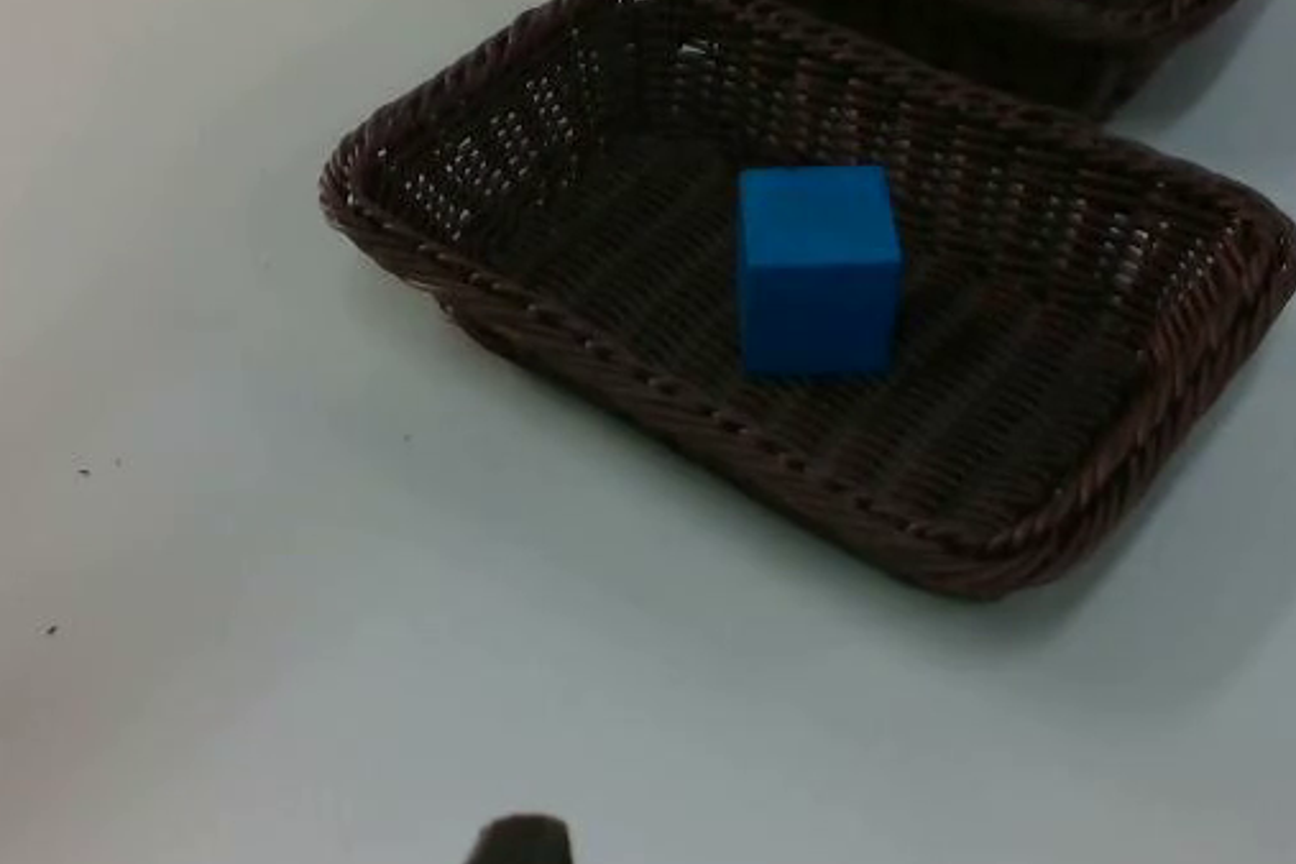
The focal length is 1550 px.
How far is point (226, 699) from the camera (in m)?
0.465
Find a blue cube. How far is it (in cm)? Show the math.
Pixel: (824, 267)
Edge pixels: (820, 167), (820, 374)
Span in the image = 374 - 167 = 207 px
Physical span ≈ 6.9 cm
Distance = focal length * physical span / span in the image = 1550 * 6.9 / 207 = 51.7 cm
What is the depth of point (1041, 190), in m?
0.541
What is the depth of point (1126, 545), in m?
0.494
